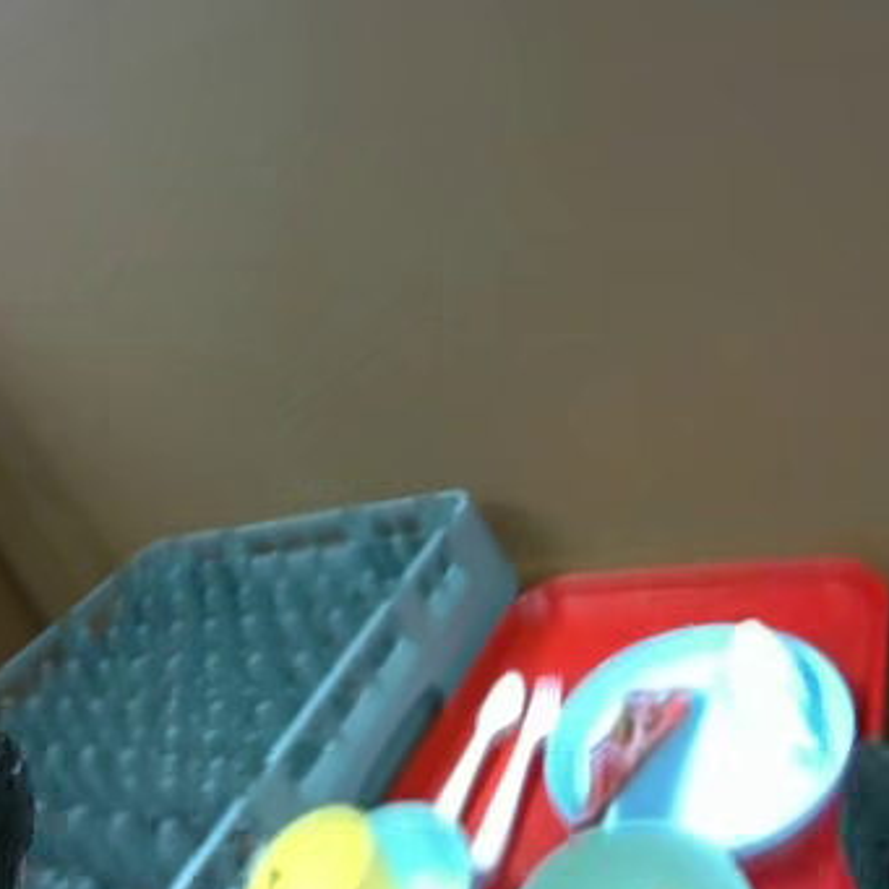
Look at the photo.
In this picture, how far from the camera is the mint green bowl @ (637,859)?
Options: 8.6 inches | 17.2 inches | 68.3 inches | 34.3 inches

17.2 inches

Does the mint green bowl @ (637,859) lie left or right of the jaws?
Options: right | left

right

in gripper frame, up/down to the mint green bowl @ (637,859)?
Options: down 11.6 inches | up 11.6 inches

down 11.6 inches

